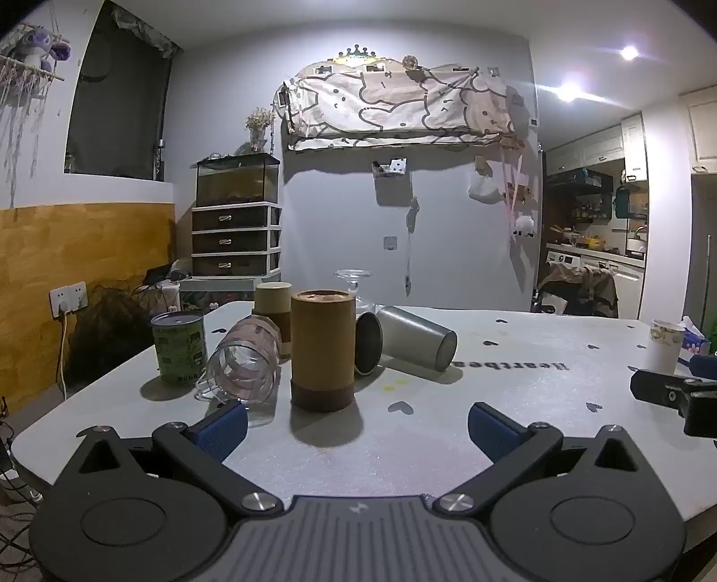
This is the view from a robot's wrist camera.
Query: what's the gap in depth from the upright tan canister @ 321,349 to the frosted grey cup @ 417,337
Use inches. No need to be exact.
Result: Approximately 4 inches.
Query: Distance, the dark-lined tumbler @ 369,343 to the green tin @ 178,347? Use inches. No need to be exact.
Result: The distance is about 10 inches.
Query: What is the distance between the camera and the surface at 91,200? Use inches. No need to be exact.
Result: Roughly 32 inches from the viewpoint.
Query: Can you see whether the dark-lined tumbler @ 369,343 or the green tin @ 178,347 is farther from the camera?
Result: That's the dark-lined tumbler.
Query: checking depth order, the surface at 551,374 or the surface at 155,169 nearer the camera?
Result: the surface at 551,374
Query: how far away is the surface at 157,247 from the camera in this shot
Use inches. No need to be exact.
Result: The surface at 157,247 sits about 49 inches away.
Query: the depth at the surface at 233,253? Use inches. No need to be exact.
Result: Around 46 inches.
